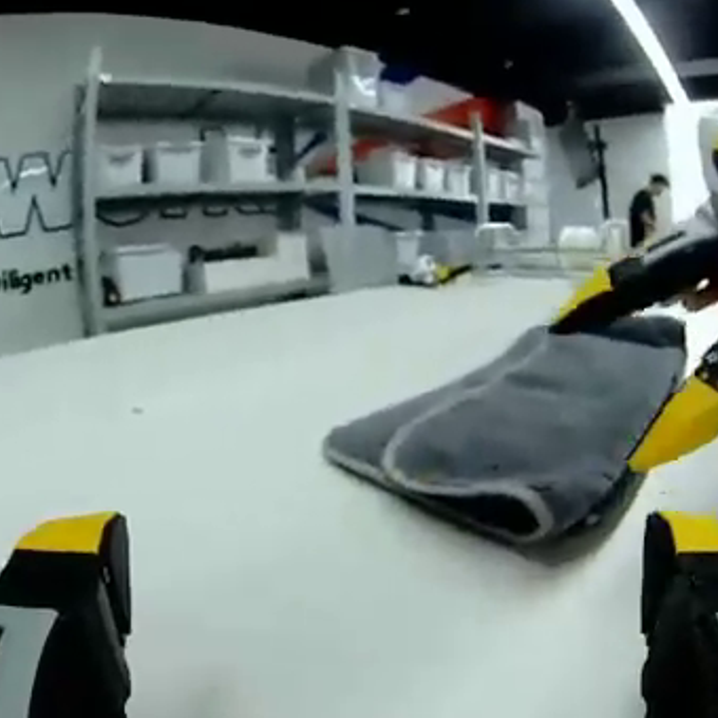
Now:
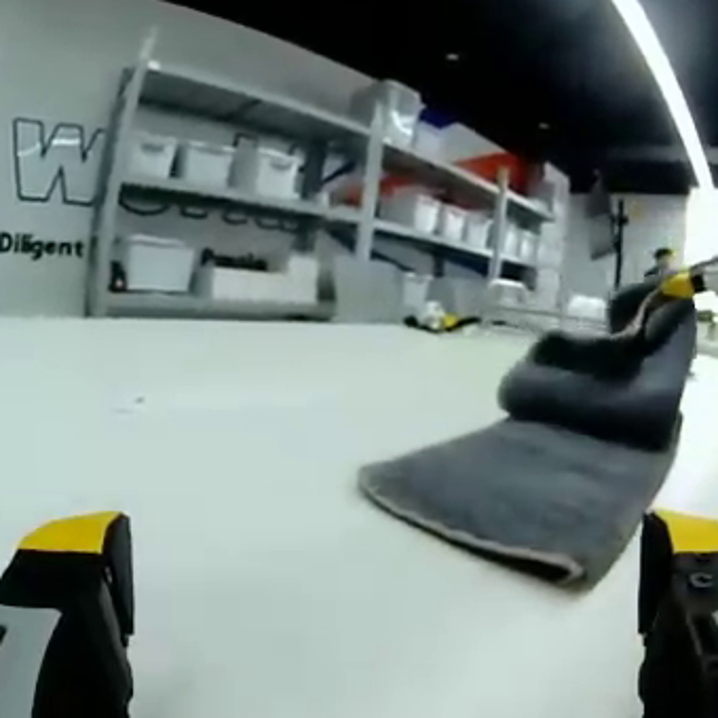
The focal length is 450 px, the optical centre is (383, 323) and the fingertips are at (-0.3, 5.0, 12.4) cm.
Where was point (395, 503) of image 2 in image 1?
[380, 473]
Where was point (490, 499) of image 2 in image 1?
[473, 450]
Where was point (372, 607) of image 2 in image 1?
[358, 590]
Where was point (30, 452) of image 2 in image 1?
[33, 485]
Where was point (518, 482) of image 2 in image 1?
[502, 427]
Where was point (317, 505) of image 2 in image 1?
[305, 488]
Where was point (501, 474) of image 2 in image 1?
[483, 420]
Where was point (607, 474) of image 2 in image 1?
[599, 405]
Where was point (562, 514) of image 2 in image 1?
[554, 459]
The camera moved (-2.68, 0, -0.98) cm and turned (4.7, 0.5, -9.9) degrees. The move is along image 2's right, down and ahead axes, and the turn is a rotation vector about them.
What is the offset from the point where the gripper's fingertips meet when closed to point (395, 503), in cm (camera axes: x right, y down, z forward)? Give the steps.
In image 1: (380, 473)
Lens distortion: small
Corrected for the turn = (380, 473) rotated by (-4.7, -0.5, 9.9) degrees = (346, 512)
Shift in x = 346 - 395 = -49 px
Pixels from centre = 346 - 383 = -37 px
Depth = (focal length · move right - pixels from centre · move ahead) / shift = (450 · (-2.68) - (-37) · (-0.98)) / (-49) = (-1206 - 36.26) / (-49) = -1242.26 / (-49) = 25.4 cm
Right of the camera ≈ 0.8 cm
Down from the camera ≈ 10.8 cm
From the fingertips = (right, down, depth) - fingertips = (0.8, 10.8, 25.4) - (-0.3, 5.0, 12.4) = (1.1, 5.8, 13.0) cm
Between the fingers? no
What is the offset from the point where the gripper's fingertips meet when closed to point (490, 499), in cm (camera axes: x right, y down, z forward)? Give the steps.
In image 1: (473, 450)
Lens distortion: too large to triangulate
Estimated depth ≈ 26.0 cm
Right of the camera ≈ 6.7 cm
Down from the camera ≈ 11.0 cm
From the fingertips = (right, down, depth) - fingertips = (6.7, 11.0, 26.0) - (-0.3, 5.0, 12.4) = (7.0, 6.0, 13.6) cm
Between the fingers? no
